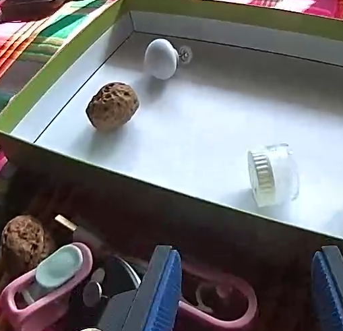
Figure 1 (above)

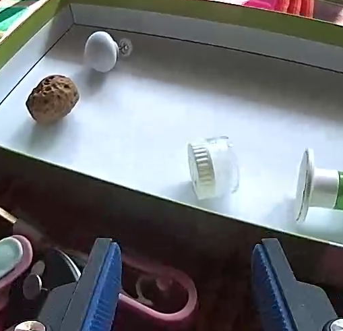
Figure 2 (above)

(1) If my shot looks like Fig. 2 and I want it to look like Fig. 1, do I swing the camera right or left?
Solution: left
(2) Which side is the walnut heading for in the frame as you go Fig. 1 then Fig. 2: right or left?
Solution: left
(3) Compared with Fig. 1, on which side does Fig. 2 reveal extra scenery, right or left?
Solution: right
